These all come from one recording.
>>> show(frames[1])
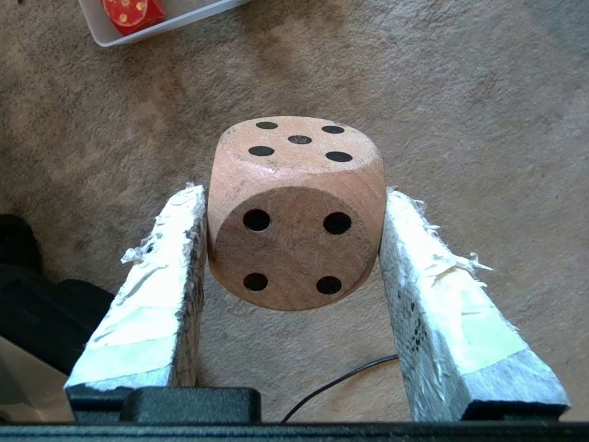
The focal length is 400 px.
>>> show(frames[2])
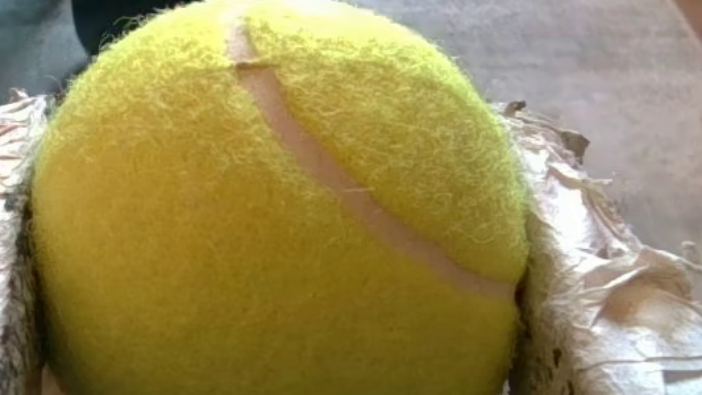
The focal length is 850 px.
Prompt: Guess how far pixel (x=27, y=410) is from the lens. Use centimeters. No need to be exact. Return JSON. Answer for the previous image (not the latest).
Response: {"estimate_cm": 29}

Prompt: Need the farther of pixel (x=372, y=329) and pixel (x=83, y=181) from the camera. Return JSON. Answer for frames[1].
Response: {"estimate": "pixel (x=372, y=329)"}

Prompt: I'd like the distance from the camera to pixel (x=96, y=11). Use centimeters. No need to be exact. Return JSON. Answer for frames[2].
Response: {"estimate_cm": 101}

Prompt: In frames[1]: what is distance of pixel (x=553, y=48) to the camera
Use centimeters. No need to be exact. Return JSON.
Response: {"estimate_cm": 49}

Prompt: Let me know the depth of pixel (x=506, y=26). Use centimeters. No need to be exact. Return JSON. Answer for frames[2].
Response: {"estimate_cm": 126}

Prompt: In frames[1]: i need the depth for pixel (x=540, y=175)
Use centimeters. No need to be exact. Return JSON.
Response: {"estimate_cm": 54}

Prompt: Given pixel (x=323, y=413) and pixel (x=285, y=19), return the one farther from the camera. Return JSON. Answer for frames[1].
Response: {"estimate": "pixel (x=323, y=413)"}

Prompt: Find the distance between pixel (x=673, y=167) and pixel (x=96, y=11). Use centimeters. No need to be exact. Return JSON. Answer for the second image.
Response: {"estimate_cm": 74}

